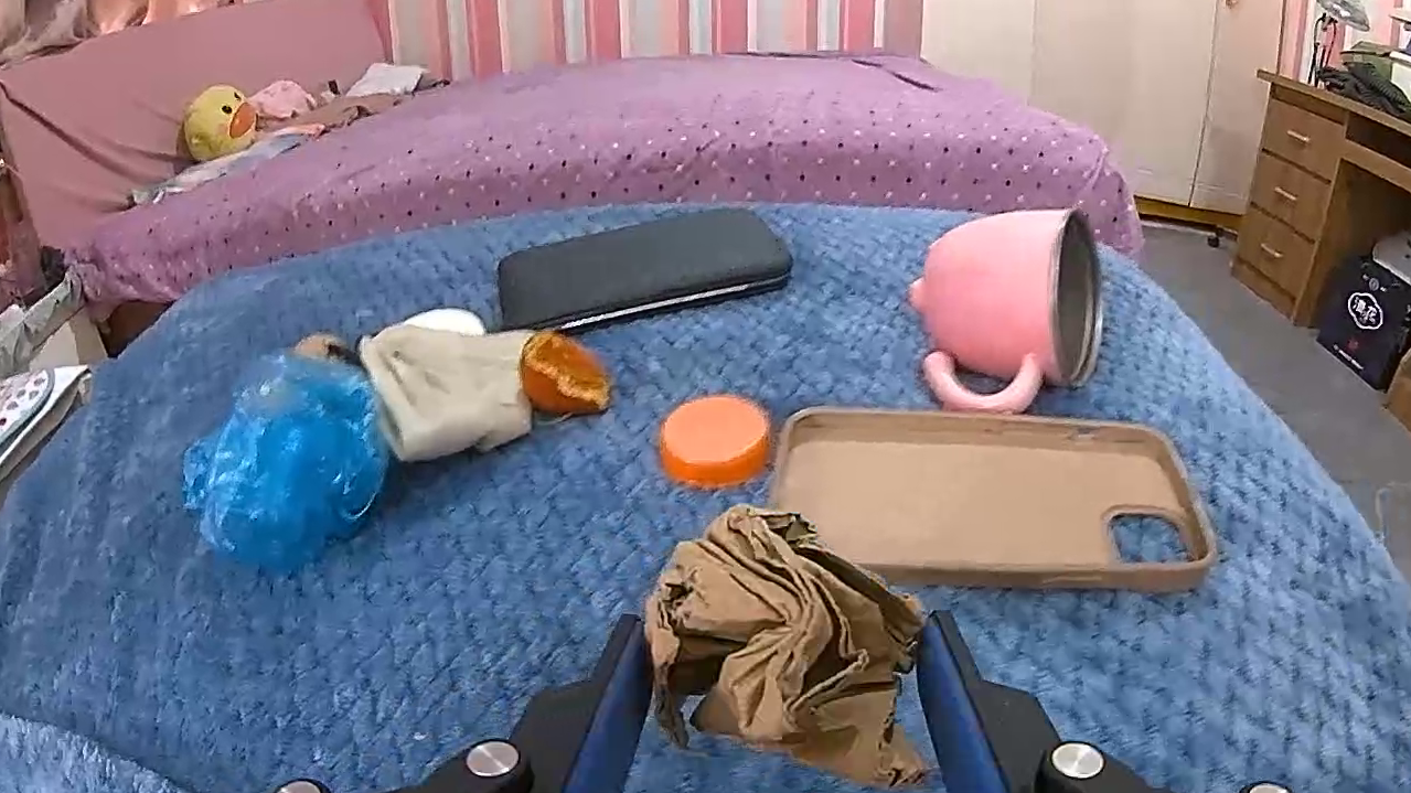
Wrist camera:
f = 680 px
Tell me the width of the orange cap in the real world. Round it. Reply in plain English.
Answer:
4 cm
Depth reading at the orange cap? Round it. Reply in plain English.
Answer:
24 cm from the camera.
